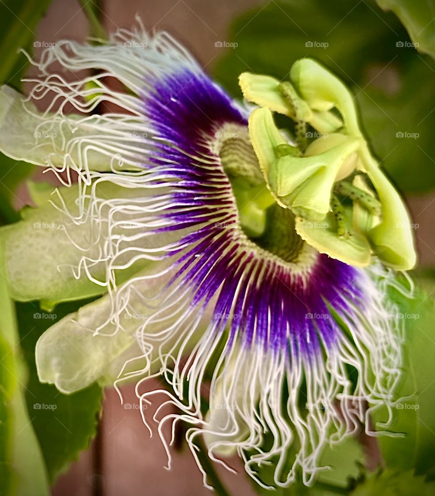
[INFO] the purple ring of filaments camera distance: 0.096 m.
[INFO] viewer distance to the pale green petal at [108, 340]: 0.094 m.
[INFO] direct distance the point at [421, 396]–the purple ring of filaments at [217, 247]: 0.030 m.
[INFO] the point at [346, 404] range from camera: 0.098 m.
[INFO] true distance the flower center at [255, 195] to the pale green petal at [108, 340]: 0.024 m.
[INFO] range to the flower center: 0.098 m.
[INFO] line length the point at [48, 99] to the point at [421, 62]: 0.044 m.
[INFO] camera range to the point at [421, 396]: 0.098 m.
